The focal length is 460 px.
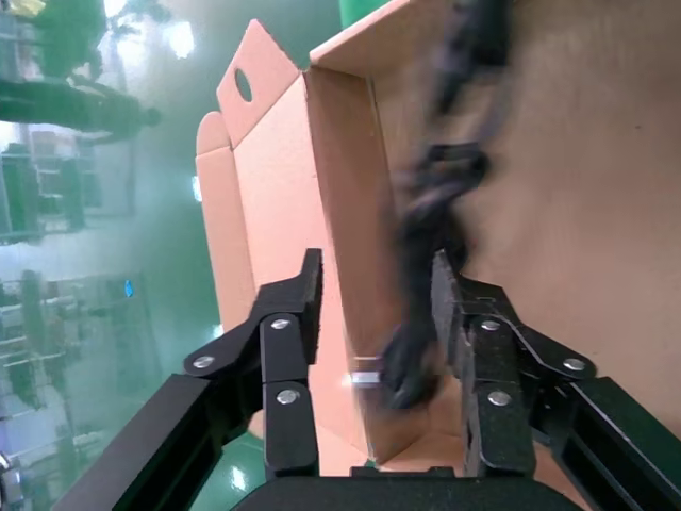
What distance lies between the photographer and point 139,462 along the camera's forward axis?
3.23 inches

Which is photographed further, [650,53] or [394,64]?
[394,64]

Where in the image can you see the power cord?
(428, 252)

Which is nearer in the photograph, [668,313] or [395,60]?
[668,313]

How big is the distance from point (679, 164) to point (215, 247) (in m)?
0.347

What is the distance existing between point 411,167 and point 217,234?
8.43 inches

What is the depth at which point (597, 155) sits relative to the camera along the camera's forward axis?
20.6cm

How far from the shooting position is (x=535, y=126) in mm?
223

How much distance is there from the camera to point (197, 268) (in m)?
0.510

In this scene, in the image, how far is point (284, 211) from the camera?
0.333 m

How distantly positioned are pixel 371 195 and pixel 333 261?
0.156 feet

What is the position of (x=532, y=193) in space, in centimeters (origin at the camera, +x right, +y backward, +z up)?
(9.6, -22.9, 3.1)

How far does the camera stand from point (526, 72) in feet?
0.728

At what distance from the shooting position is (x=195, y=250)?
1.670ft

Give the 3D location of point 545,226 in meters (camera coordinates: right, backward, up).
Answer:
(0.102, -0.227, 0.014)

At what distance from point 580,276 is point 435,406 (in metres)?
0.115

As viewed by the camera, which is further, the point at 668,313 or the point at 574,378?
the point at 668,313

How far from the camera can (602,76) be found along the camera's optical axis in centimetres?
20.0
